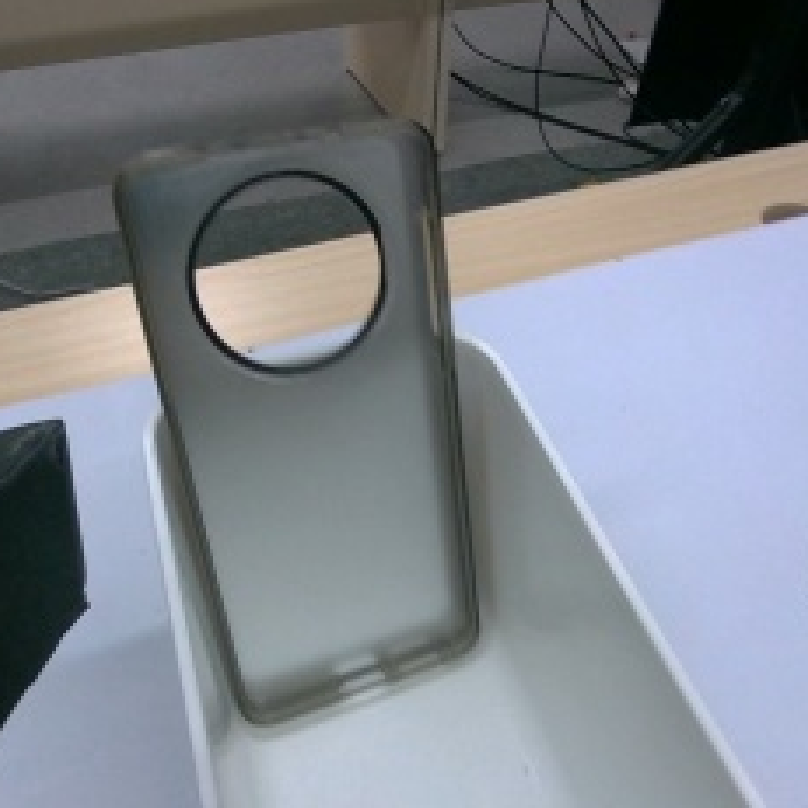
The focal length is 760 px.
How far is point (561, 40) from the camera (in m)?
2.19
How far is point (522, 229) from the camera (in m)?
0.46
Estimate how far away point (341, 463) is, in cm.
21.4
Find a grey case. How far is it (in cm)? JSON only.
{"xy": [320, 445], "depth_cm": 21.1}
